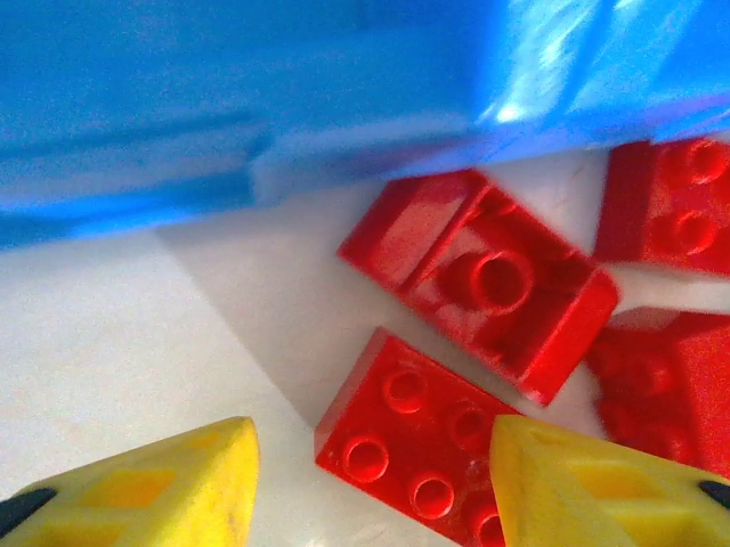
Question: Is the gripper going to be short of the red lego near (665, 217) even after moving 40 mm in the direction it points? (Y/N)
Answer: N

Question: what's the in-plane offset to the red lego near (665, 217) from the tool tip's line
Answer: 66 mm to the right, 40 mm up

Question: From the wrist camera view, how far is the red studded plastic brick near (404, 433) from the fingertips?
Answer: 7 mm

